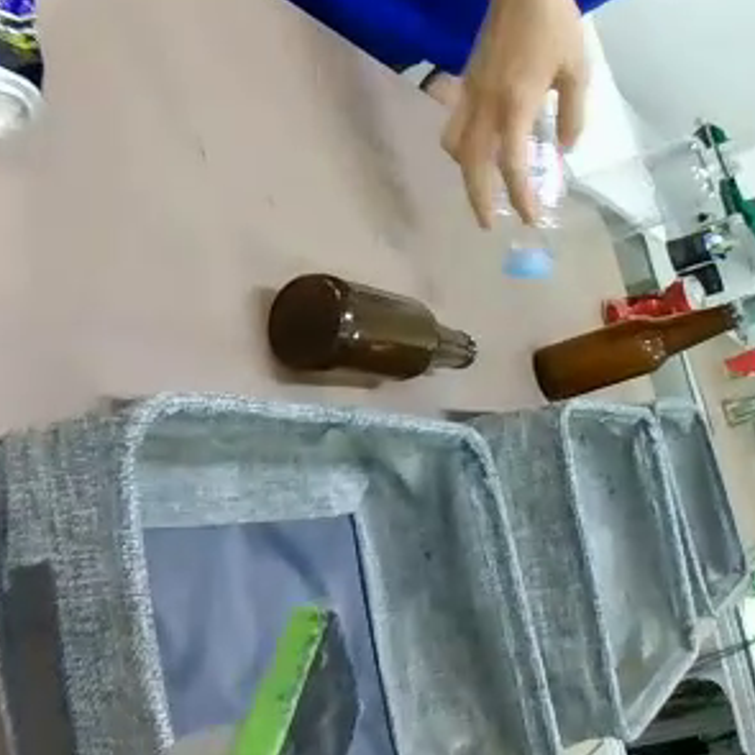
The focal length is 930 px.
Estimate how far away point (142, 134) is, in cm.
45.7
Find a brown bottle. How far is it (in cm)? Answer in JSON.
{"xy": [328, 323], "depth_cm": 48.9}
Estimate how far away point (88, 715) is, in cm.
26.6
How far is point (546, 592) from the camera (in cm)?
54.5
